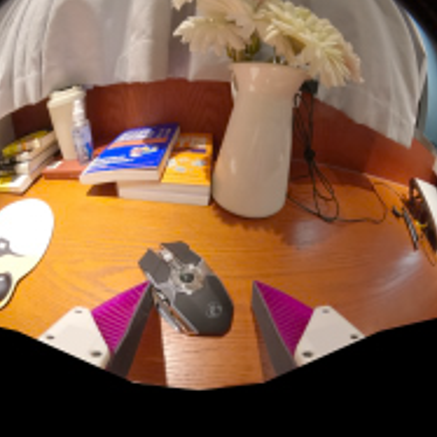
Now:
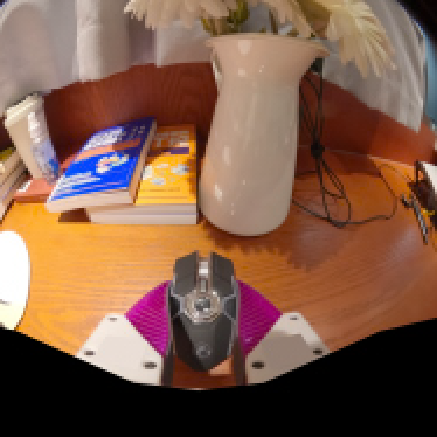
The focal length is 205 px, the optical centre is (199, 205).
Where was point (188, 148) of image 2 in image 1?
[205, 149]
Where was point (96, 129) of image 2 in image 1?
[127, 127]
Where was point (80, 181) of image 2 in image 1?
[115, 161]
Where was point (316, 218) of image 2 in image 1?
[308, 213]
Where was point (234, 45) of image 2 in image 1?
[248, 69]
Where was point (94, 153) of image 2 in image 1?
[127, 143]
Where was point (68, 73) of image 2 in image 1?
[111, 75]
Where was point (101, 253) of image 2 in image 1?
[125, 219]
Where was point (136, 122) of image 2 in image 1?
[163, 126]
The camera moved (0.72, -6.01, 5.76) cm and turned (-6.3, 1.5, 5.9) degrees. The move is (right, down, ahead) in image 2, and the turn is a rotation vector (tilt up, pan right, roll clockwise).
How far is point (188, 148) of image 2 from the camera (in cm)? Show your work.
In image 1: (205, 149)
Lens distortion: small
With the camera's turn undone = (205, 149) rotated by (6.3, -1.5, -5.9) degrees = (193, 124)
Parallax in y = 124 - 148 = -24 px
Pixels from centre = 124 - 205 = -81 px
Depth = (focal length * move down - pixels from centre * move ahead) / parallax = (205 * (-6.01) - (-81) * 5.76) / (-24) = (-1232.05 - (-466.56)) / (-24) = -765.49 / (-24) = 31.9 cm
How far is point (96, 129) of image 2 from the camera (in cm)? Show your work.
In image 1: (127, 127)
Lens distortion: too large to triangulate
Depth ~ 37.7 cm
